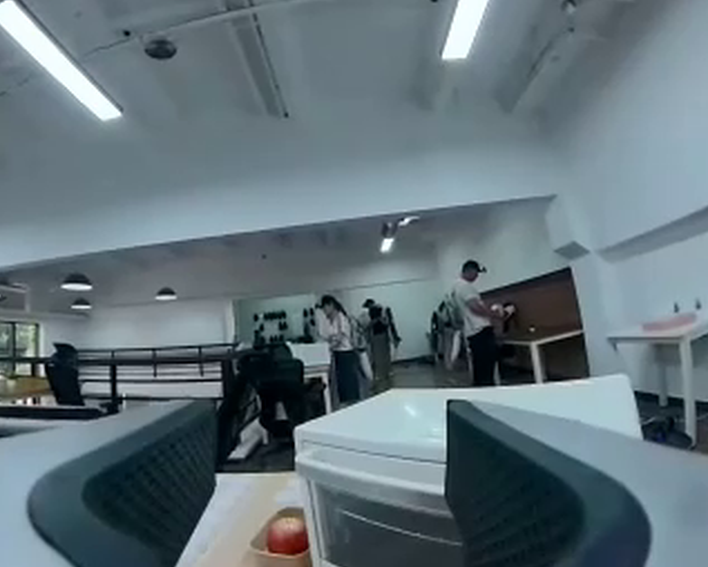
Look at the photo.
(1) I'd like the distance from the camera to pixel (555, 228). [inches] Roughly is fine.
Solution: About 128 in.
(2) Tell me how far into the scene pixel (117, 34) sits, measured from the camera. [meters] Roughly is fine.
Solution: About 1.87 m.
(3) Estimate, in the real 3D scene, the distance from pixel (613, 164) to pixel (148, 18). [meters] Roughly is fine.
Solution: About 4.02 m.
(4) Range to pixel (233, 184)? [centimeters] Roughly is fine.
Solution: About 311 cm.
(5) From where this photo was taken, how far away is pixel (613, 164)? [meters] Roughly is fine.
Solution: About 2.46 m.
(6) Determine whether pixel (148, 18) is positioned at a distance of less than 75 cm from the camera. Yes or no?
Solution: No.
